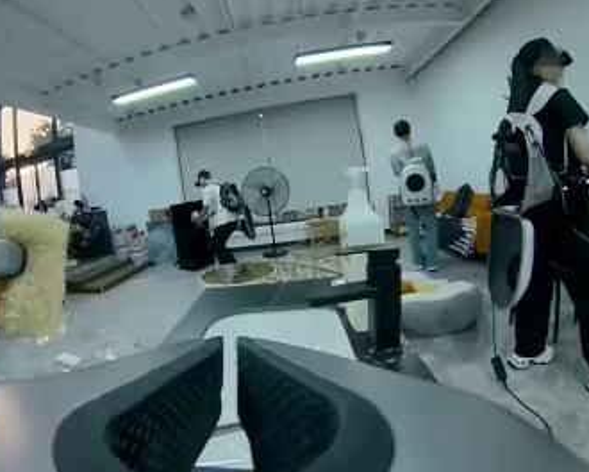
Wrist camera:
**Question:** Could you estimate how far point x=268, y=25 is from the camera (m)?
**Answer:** That's 2.527 metres.

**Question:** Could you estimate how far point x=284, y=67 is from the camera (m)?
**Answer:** That's 3.739 metres.

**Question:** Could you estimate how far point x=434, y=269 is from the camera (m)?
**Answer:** That's 2.803 metres.

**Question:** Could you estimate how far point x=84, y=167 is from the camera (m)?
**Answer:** That's 4.158 metres.

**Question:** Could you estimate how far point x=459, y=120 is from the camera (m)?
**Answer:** That's 3.401 metres.

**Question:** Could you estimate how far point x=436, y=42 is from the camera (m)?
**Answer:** That's 3.136 metres.

